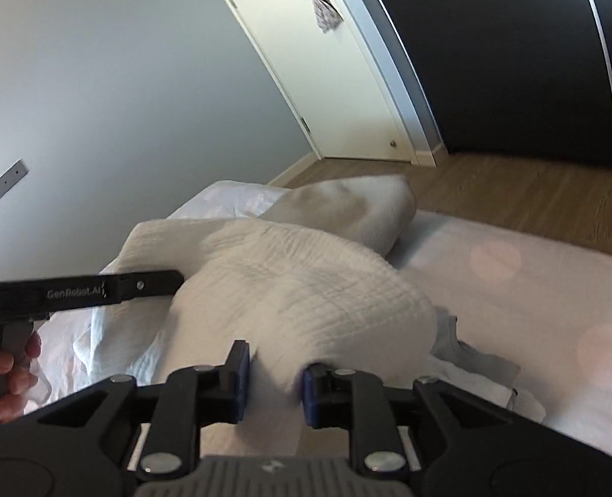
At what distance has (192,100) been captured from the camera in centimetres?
183.3

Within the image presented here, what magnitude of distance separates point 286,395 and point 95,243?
77.39 inches

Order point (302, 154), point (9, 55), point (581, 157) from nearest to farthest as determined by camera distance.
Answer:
point (581, 157) < point (9, 55) < point (302, 154)

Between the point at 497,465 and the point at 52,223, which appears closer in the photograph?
the point at 497,465

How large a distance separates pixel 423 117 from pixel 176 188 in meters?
1.261

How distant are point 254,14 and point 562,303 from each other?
1.926 meters

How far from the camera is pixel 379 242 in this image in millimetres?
467

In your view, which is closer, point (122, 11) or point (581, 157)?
point (581, 157)

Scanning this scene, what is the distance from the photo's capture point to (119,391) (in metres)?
0.077

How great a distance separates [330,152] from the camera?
2.174 metres

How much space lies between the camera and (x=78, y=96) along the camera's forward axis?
154.5cm

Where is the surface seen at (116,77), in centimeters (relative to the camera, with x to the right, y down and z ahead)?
(-92.9, -87.4, 161.6)

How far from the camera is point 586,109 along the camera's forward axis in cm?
86.7

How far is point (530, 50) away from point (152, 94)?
1689mm

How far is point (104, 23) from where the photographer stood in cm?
149.6

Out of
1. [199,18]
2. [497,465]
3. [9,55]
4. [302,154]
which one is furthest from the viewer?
[302,154]

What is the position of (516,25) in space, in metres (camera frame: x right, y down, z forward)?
(0.641, -0.666, 0.872)

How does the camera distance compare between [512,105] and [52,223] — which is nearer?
[512,105]

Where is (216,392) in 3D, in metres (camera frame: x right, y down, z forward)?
(-0.022, 0.036, 0.090)

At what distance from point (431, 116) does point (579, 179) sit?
2.186ft

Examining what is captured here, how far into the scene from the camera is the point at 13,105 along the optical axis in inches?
54.47

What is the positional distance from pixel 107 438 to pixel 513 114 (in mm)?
1401

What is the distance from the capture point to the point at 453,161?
4.990ft
